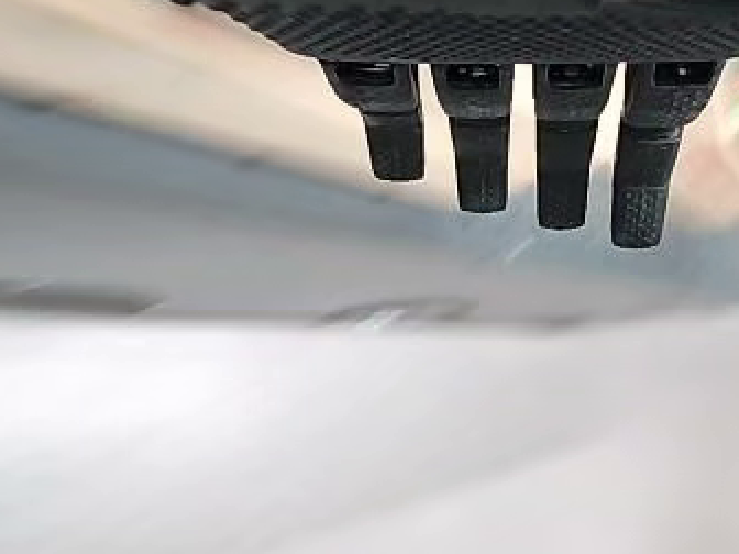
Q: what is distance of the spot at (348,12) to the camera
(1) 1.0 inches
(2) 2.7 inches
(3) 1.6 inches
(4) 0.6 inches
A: (2)
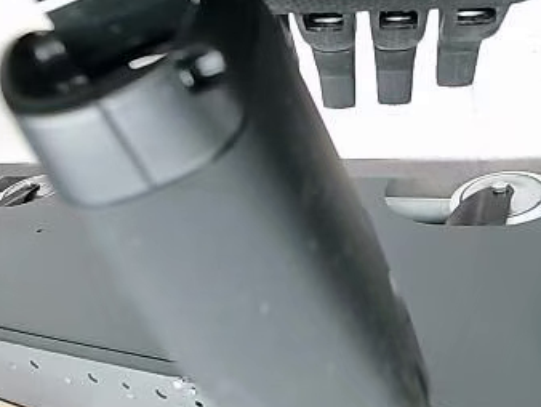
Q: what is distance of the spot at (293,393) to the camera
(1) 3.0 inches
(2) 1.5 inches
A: (1)
